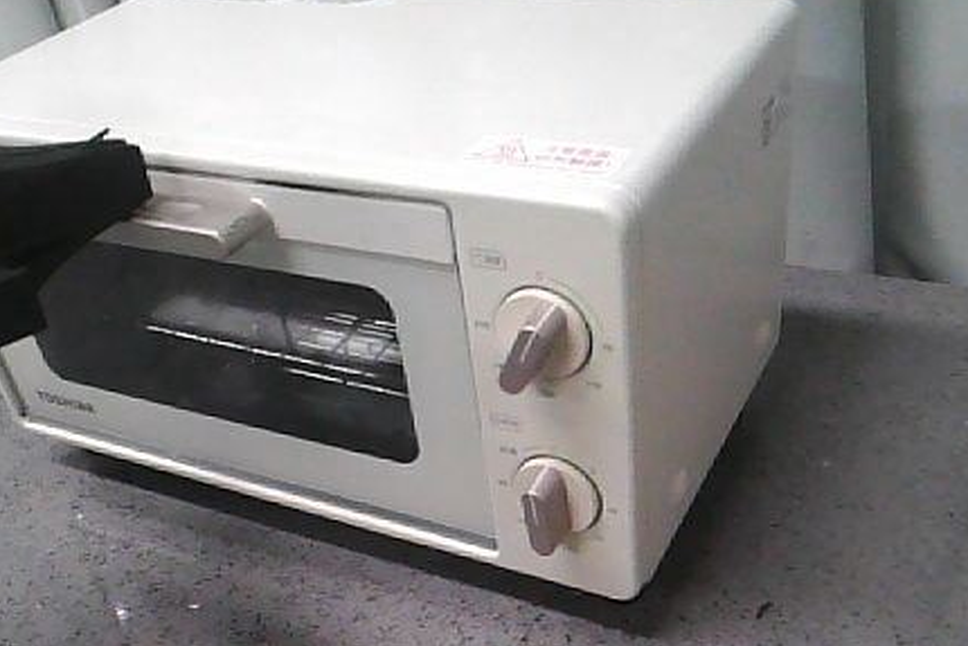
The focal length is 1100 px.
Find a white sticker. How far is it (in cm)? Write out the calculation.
Position in the image: (503, 149)
Endpoints: (474, 147), (622, 160)
Span in the image = √((622 - 474)² + (160 - 147)²) = 149 px
Real span ≈ 5.3 cm
Distance from the camera = focal length · real span / span in the image = 1100 · 5.3 / 149 = 39.1 cm
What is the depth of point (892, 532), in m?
0.495
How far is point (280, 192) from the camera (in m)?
0.408
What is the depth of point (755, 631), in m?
0.460
